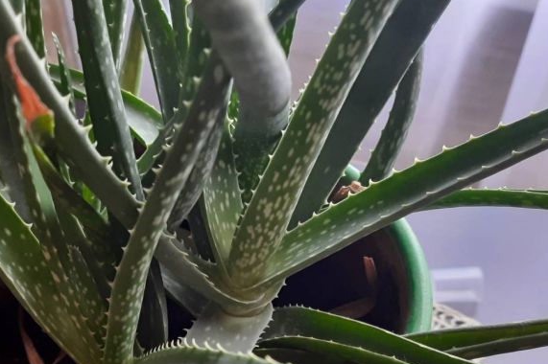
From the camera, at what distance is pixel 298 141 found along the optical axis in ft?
0.94

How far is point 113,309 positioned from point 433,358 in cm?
15

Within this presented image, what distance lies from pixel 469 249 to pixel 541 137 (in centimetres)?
58

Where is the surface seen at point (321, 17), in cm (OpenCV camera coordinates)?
(5, -17, 66)

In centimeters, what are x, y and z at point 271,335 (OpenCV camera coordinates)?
(0, 9, 38)

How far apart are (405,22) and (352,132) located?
0.23ft

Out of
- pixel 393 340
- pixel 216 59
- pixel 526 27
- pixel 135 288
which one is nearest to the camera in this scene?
pixel 216 59

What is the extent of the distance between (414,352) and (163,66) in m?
0.21

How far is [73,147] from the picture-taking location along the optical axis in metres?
0.22

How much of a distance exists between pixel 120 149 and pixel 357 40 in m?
0.12

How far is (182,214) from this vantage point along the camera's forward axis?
33 centimetres

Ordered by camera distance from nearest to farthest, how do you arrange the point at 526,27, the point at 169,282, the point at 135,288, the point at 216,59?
the point at 216,59, the point at 135,288, the point at 169,282, the point at 526,27

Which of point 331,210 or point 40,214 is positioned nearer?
point 40,214

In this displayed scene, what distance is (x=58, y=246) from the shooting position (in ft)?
0.95

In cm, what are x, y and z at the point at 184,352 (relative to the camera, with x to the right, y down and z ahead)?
(-4, 7, 26)

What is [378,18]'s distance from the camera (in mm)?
248

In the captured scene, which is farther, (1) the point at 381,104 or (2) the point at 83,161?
(1) the point at 381,104

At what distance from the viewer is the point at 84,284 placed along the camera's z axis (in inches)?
12.1

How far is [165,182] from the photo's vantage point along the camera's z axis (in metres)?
0.23

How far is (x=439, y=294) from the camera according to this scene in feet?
2.73

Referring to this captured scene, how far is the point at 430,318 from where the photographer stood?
14.9 inches

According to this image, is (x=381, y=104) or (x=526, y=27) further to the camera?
(x=526, y=27)
